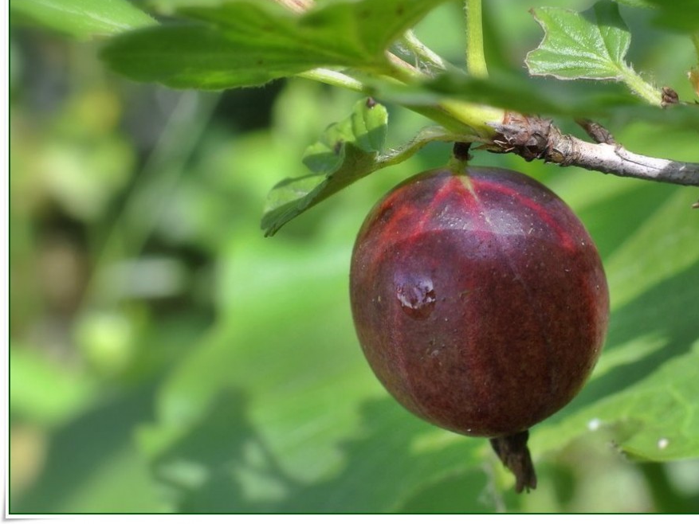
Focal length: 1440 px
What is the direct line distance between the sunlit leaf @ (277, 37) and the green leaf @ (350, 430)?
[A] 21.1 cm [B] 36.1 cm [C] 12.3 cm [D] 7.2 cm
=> [D] 7.2 cm
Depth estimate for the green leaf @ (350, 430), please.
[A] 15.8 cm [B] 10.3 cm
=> [A] 15.8 cm
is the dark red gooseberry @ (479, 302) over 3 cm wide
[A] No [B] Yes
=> [A] No
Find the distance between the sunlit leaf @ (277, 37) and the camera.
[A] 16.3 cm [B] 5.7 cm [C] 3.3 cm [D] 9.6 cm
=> [D] 9.6 cm
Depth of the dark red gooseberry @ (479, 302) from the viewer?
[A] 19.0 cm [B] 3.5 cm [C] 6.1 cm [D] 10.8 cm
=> [D] 10.8 cm
